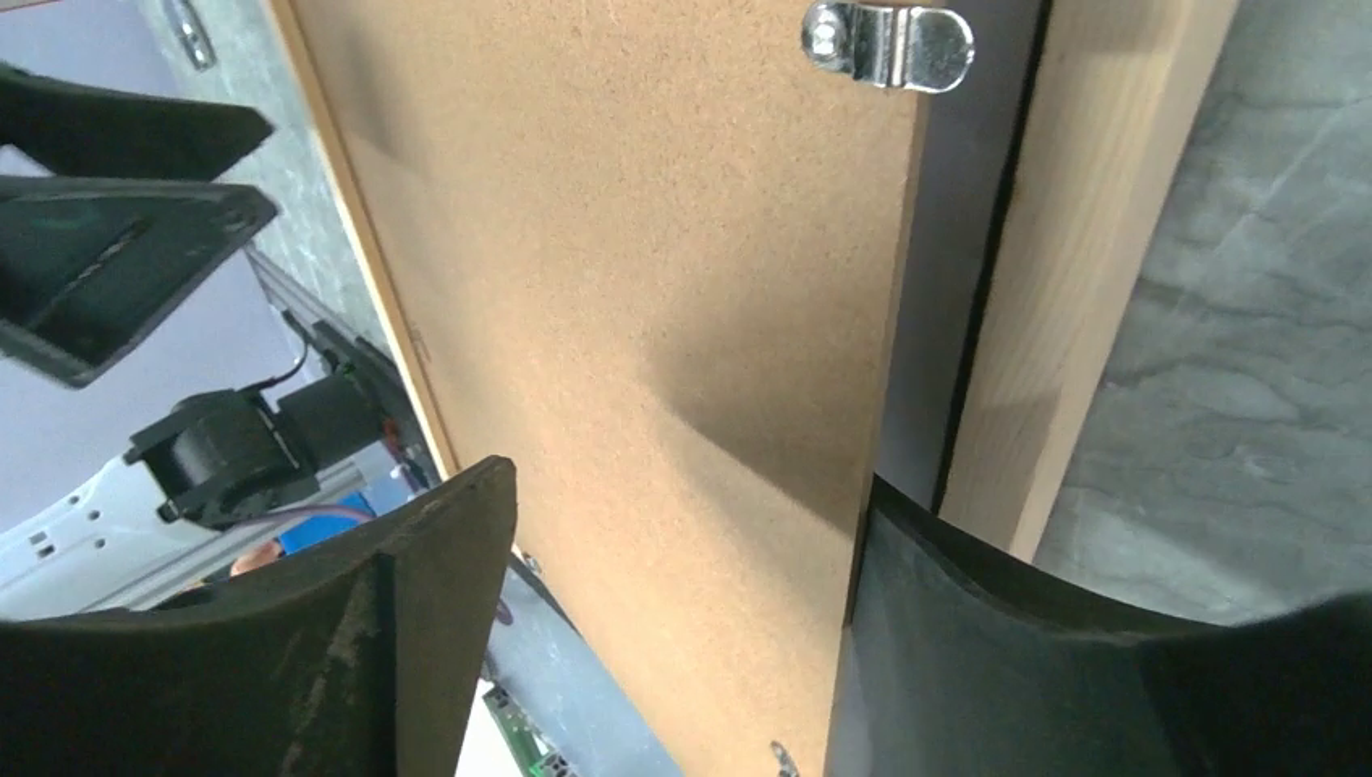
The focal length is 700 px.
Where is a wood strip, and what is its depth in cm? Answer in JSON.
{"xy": [1131, 52], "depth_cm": 8.8}
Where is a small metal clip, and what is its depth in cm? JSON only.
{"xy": [901, 47], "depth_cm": 8.2}
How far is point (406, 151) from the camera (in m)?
0.25
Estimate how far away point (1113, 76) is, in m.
0.09
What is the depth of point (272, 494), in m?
0.48
